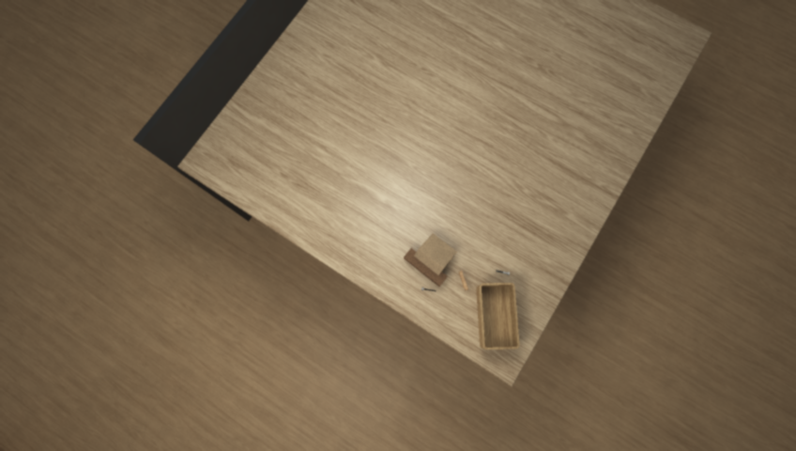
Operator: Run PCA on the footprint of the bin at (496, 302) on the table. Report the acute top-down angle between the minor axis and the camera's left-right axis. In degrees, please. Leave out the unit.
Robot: 3
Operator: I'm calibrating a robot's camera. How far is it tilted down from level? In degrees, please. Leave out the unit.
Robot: 77
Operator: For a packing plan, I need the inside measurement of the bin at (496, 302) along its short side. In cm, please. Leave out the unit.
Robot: 8
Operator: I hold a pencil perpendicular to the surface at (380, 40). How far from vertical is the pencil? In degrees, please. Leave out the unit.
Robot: 0
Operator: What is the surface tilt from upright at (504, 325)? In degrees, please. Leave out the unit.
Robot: 90
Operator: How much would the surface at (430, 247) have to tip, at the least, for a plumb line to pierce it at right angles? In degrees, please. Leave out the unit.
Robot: 32
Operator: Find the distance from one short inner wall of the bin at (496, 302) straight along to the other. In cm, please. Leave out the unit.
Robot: 15
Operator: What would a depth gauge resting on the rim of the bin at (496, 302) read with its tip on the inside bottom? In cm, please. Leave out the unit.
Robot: 5
